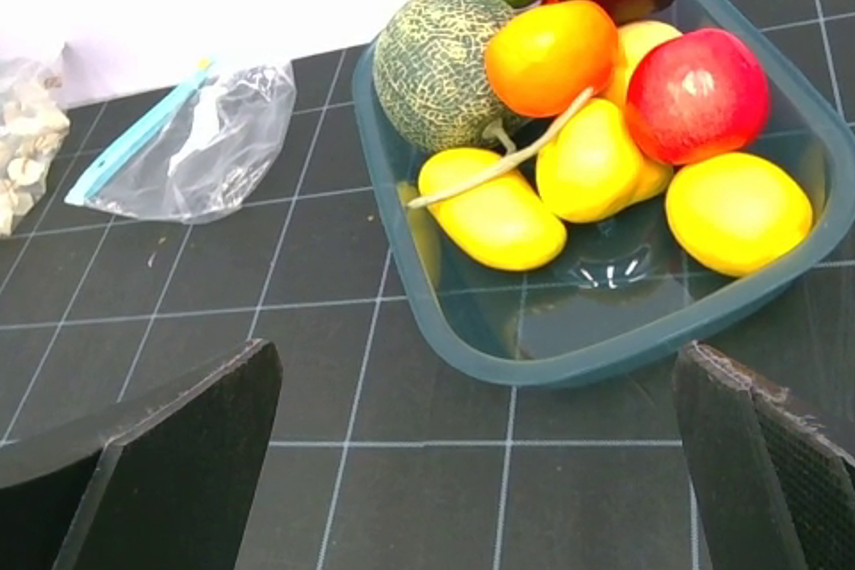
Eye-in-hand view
How far from the camera would you say the orange ball at (556, 50) is?
(a) 220 mm
(b) 400 mm
(c) 121 mm
Answer:
b
Align with the orange ball at (556, 50): left or right?
(a) left
(b) right
Answer:
b
